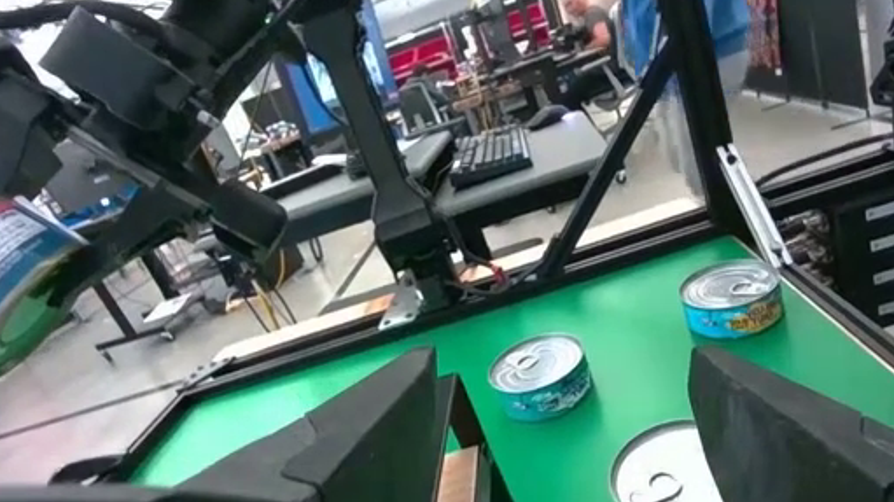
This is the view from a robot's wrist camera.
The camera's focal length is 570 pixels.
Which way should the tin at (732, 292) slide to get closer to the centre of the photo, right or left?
Left
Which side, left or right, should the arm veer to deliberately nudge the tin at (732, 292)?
Right
